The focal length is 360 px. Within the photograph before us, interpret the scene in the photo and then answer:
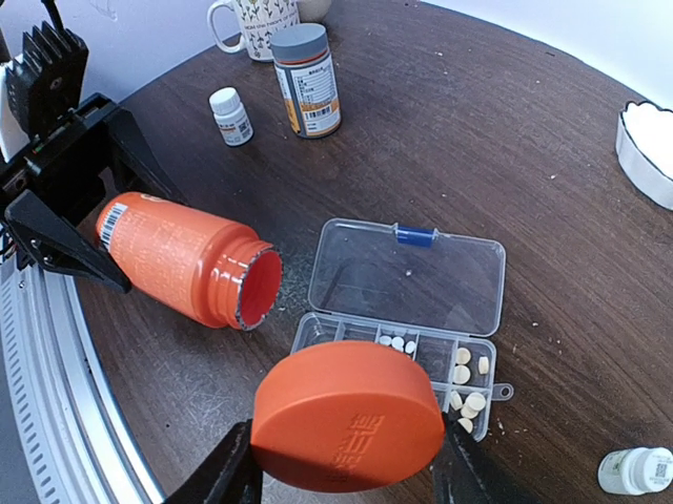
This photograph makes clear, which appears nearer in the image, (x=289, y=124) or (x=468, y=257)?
(x=468, y=257)

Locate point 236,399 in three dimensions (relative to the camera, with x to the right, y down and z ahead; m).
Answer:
(-0.072, 0.102, 0.221)

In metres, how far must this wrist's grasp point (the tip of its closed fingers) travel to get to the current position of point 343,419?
0.025

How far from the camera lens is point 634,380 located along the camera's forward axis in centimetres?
18.3

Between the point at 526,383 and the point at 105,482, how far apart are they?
0.311 metres

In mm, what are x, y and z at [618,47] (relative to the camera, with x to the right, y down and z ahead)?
(409, -298, 356)

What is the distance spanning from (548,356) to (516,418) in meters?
0.049

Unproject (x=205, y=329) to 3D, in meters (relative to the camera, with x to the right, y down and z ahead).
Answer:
(-0.103, 0.060, 0.252)

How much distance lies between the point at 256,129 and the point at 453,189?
8.82 inches

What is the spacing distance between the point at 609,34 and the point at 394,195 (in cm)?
44.6

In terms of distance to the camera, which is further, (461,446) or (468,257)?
(468,257)

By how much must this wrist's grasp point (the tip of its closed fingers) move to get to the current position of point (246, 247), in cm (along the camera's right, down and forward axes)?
(-4.3, -5.5, 6.0)

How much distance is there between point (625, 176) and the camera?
279 millimetres

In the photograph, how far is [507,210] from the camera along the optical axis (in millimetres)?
275

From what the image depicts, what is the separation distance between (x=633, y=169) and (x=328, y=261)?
0.307m

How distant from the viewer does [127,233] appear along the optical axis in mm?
157

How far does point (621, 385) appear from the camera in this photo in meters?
0.184

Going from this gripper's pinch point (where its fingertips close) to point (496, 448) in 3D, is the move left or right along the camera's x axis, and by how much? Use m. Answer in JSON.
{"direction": "right", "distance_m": 0.094}

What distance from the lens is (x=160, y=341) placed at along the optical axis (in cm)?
25.0

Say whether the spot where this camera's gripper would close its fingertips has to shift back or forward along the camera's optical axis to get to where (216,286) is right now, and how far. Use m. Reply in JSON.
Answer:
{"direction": "forward", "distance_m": 0.053}

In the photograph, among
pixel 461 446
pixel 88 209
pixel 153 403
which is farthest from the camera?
pixel 153 403

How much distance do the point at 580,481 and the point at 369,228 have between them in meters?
0.239

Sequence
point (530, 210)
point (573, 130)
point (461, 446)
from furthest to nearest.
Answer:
point (573, 130) → point (530, 210) → point (461, 446)

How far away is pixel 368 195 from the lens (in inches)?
11.87

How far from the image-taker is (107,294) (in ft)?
0.920

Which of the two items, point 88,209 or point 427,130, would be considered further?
point 427,130

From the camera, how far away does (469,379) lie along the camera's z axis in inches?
8.02
